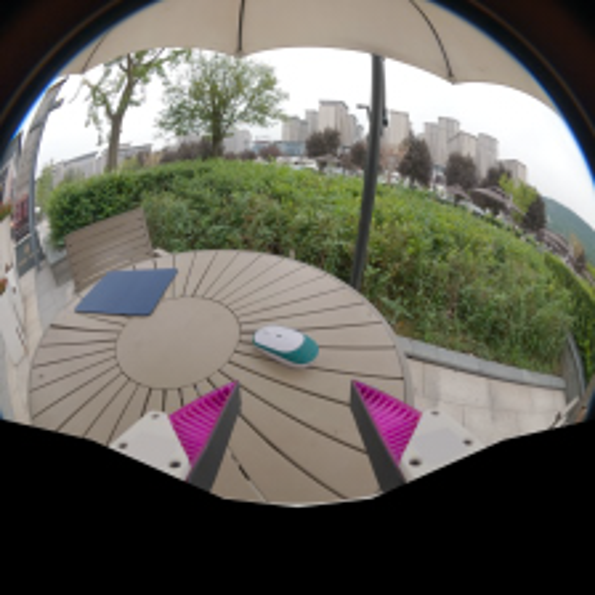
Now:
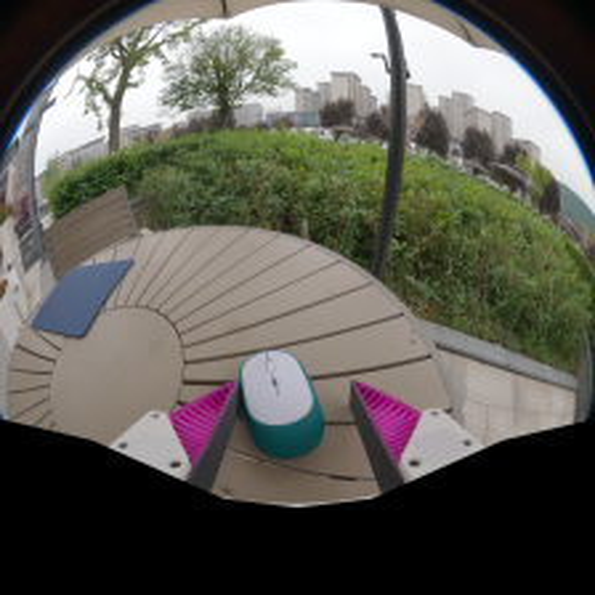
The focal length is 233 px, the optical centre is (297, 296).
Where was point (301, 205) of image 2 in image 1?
[289, 237]
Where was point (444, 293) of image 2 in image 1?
[416, 312]
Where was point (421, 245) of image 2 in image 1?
[393, 271]
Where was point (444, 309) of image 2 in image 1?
[417, 326]
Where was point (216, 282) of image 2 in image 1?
[249, 285]
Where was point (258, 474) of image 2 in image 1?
[292, 371]
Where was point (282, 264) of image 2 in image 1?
[290, 276]
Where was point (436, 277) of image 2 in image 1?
[409, 298]
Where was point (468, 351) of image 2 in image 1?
[441, 361]
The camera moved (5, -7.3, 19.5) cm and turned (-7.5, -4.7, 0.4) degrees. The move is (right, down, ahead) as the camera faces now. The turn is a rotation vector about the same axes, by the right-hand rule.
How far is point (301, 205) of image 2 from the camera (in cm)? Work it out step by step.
In image 1: (289, 237)
Lens distortion: small
Without the rotation = (289, 237) rotated by (7.5, 4.7, -0.4) degrees = (308, 203)
Disparity in x = 308 − 301 = 7 px, too small to triangulate
Depth by eye ≈ 151.7 cm
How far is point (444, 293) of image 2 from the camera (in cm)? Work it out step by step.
In image 1: (416, 312)
Lens distortion: too large to triangulate
Depth by eye ≈ 127.3 cm
